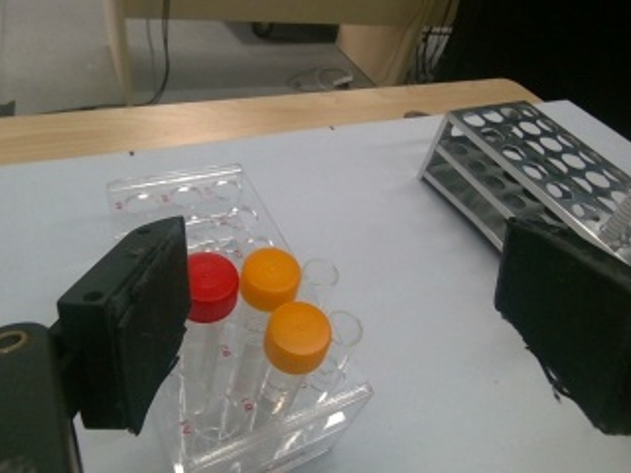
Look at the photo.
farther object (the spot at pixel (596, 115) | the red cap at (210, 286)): spot at pixel (596, 115)
